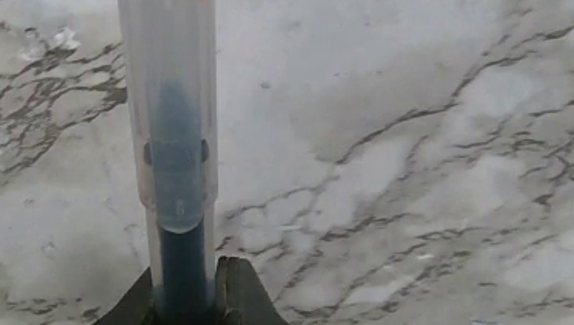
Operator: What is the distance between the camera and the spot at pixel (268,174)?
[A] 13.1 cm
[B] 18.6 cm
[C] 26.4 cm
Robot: [B]
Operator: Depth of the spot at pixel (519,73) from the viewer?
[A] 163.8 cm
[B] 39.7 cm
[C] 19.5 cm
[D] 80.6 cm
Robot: [C]
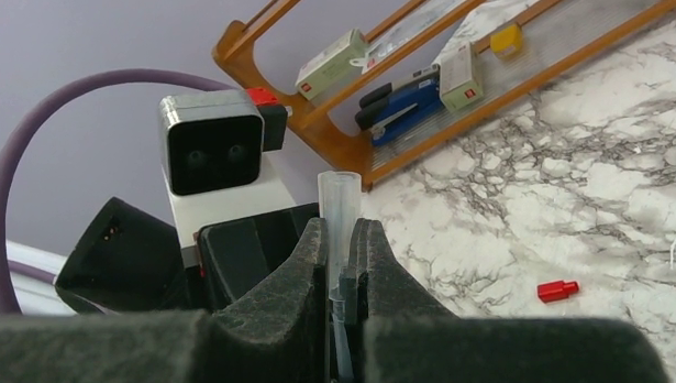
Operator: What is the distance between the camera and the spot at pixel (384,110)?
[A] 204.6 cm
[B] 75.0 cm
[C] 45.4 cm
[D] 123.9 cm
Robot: [B]
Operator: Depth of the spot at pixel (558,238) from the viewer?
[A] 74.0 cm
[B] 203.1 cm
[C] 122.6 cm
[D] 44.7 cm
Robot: [D]
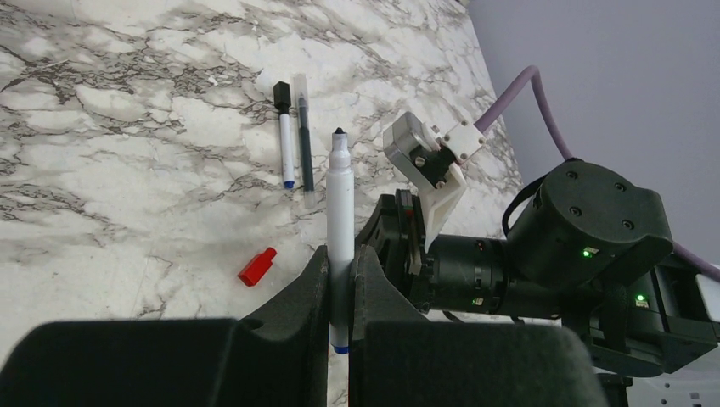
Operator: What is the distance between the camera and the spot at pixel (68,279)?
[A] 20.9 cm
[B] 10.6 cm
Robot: [A]
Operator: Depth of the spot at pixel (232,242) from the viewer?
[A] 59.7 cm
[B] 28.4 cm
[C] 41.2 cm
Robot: [B]
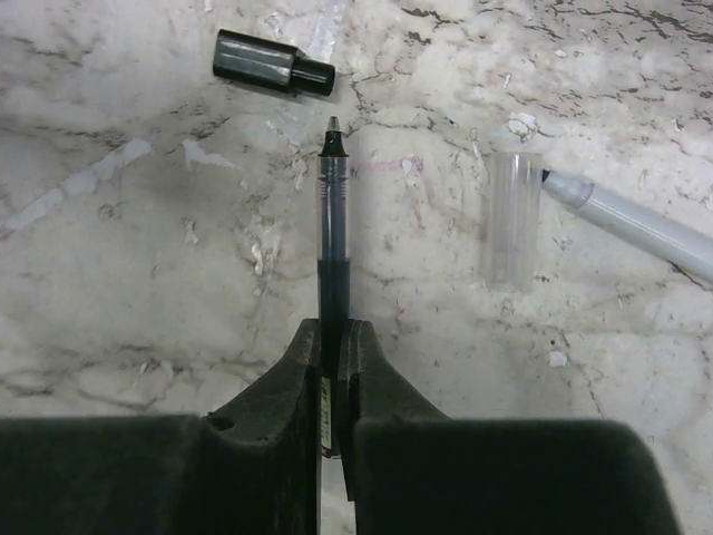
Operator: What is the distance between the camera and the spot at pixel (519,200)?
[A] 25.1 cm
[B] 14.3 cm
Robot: [B]
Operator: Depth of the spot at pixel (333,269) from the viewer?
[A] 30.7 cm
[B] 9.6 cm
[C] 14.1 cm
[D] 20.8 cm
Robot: [C]
